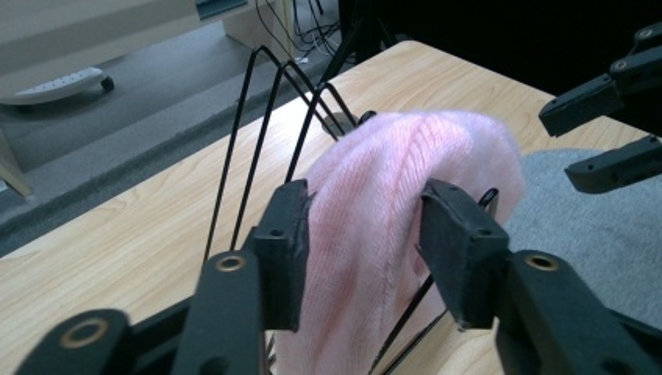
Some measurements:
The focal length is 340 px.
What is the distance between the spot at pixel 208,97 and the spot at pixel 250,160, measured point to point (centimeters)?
That's roughly 124.3 cm.
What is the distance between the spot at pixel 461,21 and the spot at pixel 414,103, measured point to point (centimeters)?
That's roughly 94.0 cm.
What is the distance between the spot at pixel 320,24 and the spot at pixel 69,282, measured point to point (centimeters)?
That's roughly 196.8 cm.
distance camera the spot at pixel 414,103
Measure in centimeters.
It's 45.6 cm away.
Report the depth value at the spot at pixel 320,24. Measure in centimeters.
I'd estimate 196.1 cm.
